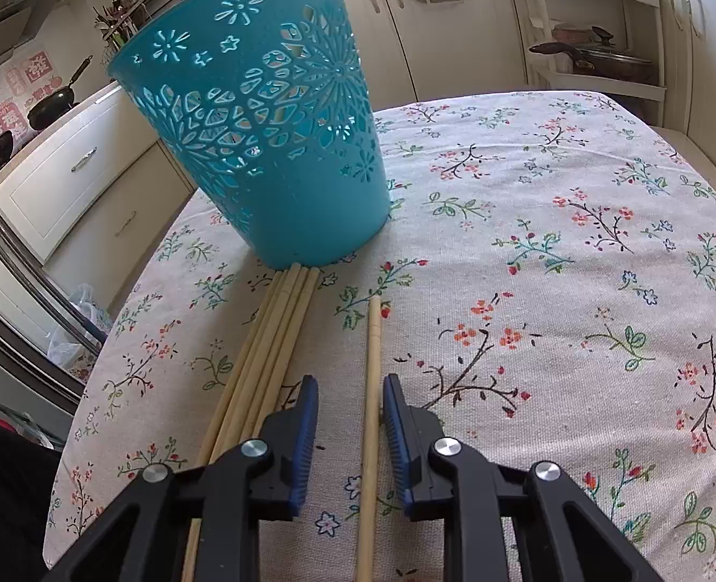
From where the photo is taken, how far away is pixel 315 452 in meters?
0.119

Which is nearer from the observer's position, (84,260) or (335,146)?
(335,146)

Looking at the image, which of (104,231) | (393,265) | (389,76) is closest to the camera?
(393,265)

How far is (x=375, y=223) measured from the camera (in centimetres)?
19.1

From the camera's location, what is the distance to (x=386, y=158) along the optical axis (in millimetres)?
254

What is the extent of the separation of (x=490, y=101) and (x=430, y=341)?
0.282 m

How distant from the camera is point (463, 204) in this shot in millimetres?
190

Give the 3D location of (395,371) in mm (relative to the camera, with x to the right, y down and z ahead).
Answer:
(16, 33, 134)

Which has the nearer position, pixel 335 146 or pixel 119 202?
pixel 335 146

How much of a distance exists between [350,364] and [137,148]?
1445 millimetres

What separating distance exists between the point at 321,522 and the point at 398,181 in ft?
0.699

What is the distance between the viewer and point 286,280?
0.597 ft

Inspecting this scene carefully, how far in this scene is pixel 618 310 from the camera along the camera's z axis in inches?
4.46

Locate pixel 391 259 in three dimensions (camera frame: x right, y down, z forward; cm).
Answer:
(1.8, -1.7, 17.8)

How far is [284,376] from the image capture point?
0.149m

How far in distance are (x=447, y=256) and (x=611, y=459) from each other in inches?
4.88

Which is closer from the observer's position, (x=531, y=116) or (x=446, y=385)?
(x=446, y=385)

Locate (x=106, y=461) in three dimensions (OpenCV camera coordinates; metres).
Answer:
(-0.156, 0.103, 0.137)

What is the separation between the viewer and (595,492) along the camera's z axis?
0.073 m

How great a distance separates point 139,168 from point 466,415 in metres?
1.492

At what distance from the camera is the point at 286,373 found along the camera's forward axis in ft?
0.490

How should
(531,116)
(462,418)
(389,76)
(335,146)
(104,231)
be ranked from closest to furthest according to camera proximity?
(462,418)
(335,146)
(531,116)
(389,76)
(104,231)

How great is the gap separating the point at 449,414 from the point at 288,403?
70 mm
